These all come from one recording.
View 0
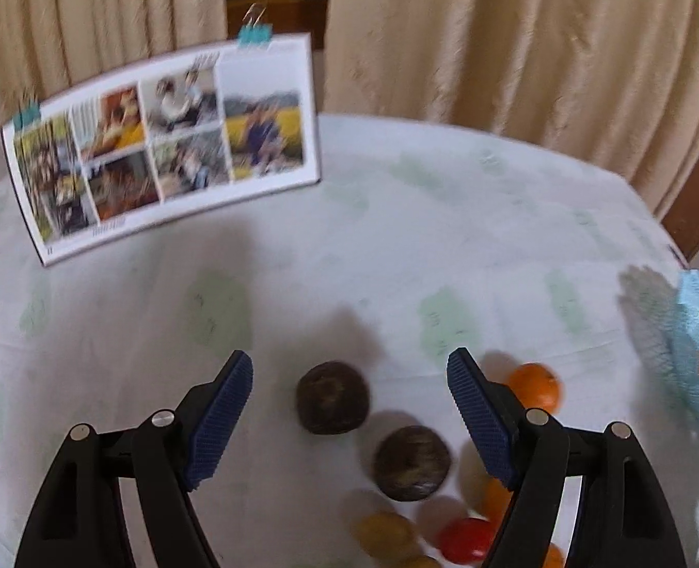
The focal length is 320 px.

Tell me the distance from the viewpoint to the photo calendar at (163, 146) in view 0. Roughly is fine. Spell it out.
two hundred nine millimetres

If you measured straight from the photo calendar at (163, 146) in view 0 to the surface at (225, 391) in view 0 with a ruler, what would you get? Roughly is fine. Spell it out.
two hundred twenty millimetres

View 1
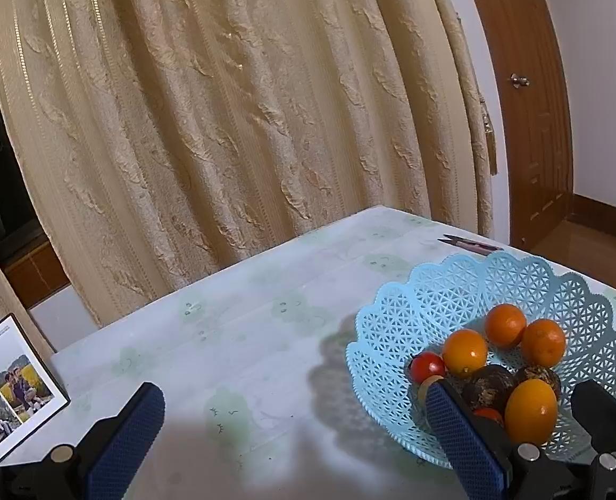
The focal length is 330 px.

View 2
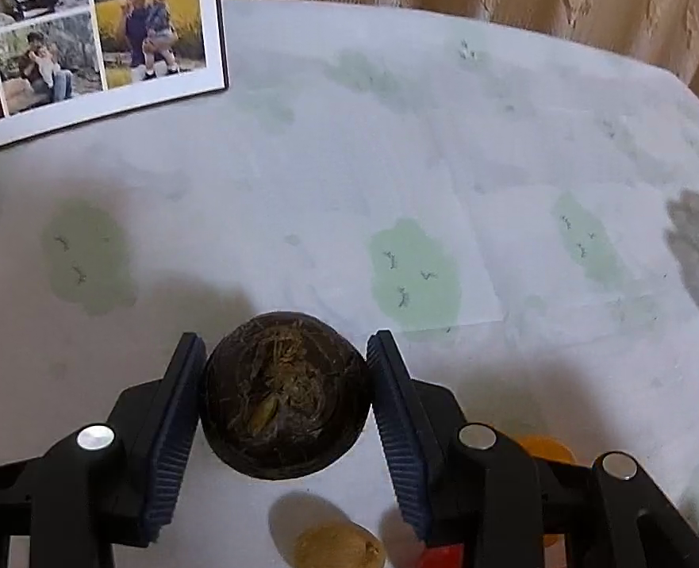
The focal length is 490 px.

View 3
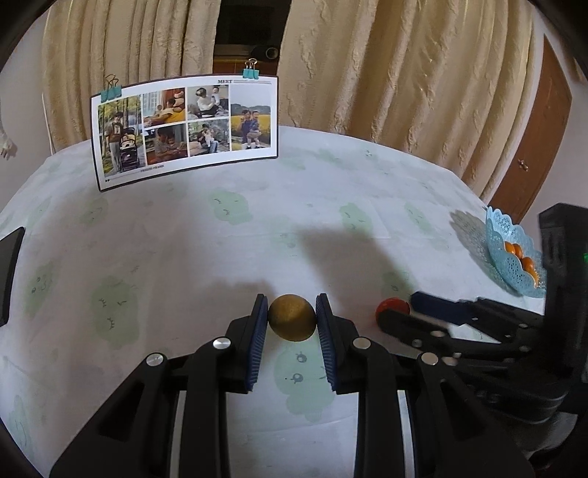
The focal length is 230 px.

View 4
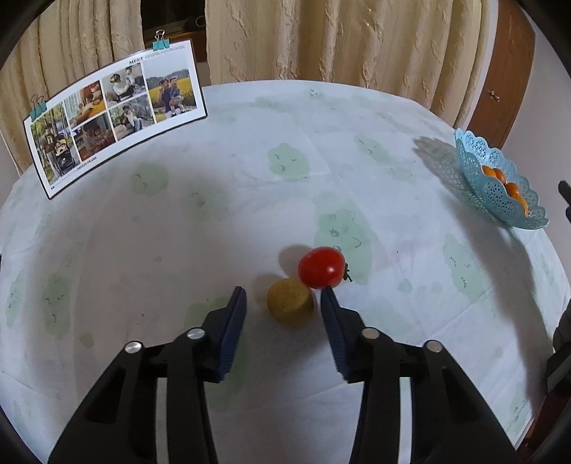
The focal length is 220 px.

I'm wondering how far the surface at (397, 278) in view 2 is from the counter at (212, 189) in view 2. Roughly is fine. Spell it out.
one hundred six millimetres

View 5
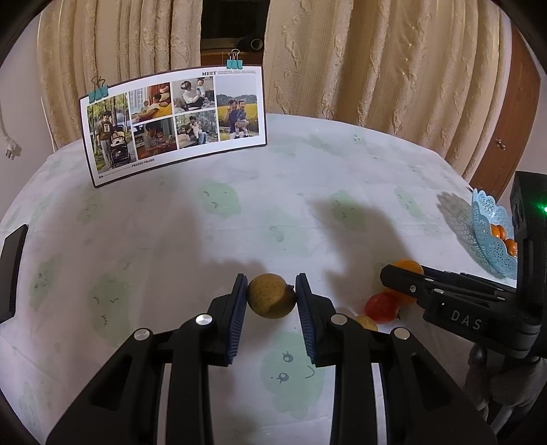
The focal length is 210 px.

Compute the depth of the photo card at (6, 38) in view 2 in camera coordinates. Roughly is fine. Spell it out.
two hundred one millimetres

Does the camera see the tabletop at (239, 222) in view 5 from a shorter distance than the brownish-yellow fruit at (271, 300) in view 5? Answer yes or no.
no

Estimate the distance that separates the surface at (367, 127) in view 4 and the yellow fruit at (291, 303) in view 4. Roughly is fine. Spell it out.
three hundred four millimetres

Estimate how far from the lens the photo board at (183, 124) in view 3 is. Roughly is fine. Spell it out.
two hundred sixty-two millimetres

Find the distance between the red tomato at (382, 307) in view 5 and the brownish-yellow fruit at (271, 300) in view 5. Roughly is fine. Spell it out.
ninety-four millimetres

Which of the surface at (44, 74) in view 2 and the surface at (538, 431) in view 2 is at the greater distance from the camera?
the surface at (44, 74) in view 2

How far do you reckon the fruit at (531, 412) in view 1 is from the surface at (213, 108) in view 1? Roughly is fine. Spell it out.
seven hundred forty millimetres

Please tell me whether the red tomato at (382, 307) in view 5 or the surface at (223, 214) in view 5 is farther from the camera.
the surface at (223, 214) in view 5

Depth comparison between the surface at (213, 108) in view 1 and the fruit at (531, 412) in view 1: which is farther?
the surface at (213, 108) in view 1

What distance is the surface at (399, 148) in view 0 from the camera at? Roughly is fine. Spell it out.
three hundred forty millimetres

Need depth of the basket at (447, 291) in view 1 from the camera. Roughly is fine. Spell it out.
two hundred eighty-four millimetres

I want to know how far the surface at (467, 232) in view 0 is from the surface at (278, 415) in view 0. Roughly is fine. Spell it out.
two hundred thirteen millimetres

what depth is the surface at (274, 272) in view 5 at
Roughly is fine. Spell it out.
one hundred seventy-seven millimetres

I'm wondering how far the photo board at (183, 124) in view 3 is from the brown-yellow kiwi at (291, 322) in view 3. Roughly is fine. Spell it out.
two hundred ninety-nine millimetres

